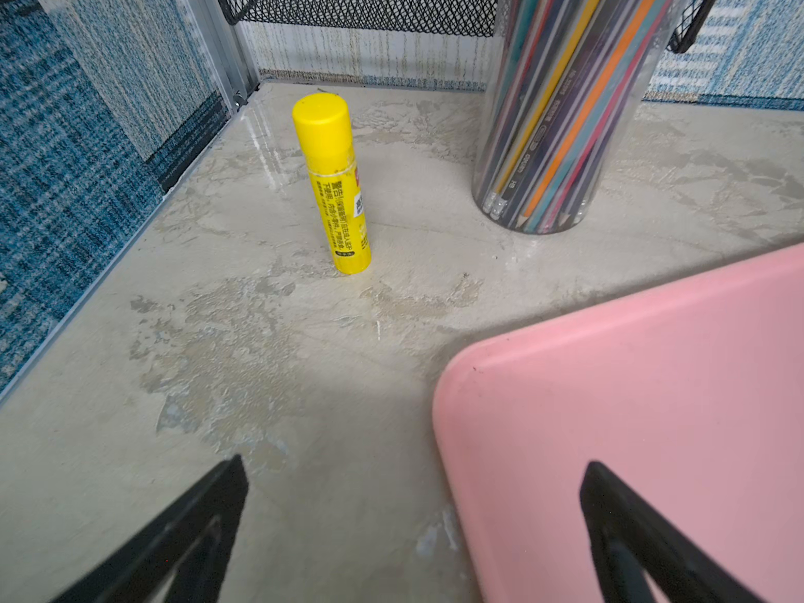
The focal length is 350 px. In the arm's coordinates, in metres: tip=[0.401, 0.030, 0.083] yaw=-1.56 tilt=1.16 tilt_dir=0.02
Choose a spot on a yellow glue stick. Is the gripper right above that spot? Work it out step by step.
Yellow glue stick: pixel (332, 181)
Going straight down, the gripper lands at: (415, 518)
Gap right in the image ≈ -0.038 m
Gap up in the image ≈ 0.118 m
Image right, in the arm's axes = (cos(yaw), sin(yaw)) = (cos(-1.56), sin(-1.56)) = (0.011, -1.000)
Image up, in the arm's axes = (-sin(yaw), cos(yaw)) = (1.000, 0.011)
Move = gap right × image right + gap up × image up = -0.038 × (0.011, -1.000) + 0.118 × (1.000, 0.011) = (0.118, 0.039) m
Goal = tip + move = (0.401, 0.030) + (0.118, 0.039) = (0.519, 0.069) m
Distance to move = √(0.118² + 0.039²) = 0.124 m
Lined up (within 0.02 m)? 0.124 ≥ 0.02, so no
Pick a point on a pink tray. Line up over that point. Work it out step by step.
Pink tray: pixel (711, 412)
Going straight down, the gripper lands at: (415, 518)
Gap right in the image ≈ 0.139 m
Gap up in the image ≈ 0.037 m
Image right, in the arm's axes = (cos(yaw), sin(yaw)) = (cos(-1.56), sin(-1.56)) = (0.011, -1.000)
Image up, in the arm's axes = (-sin(yaw), cos(yaw)) = (1.000, 0.011)
Move = gap right × image right + gap up × image up = 0.139 × (0.011, -1.000) + 0.037 × (1.000, 0.011) = (0.039, -0.139) m
Goal = tip + move = (0.401, 0.030) + (0.039, -0.139) = (0.440, -0.109) m
Distance to move = √(0.039² + (-0.139)²) = 0.144 m
Already lined up (within 0.02 m)? 0.144 ≥ 0.02, so no
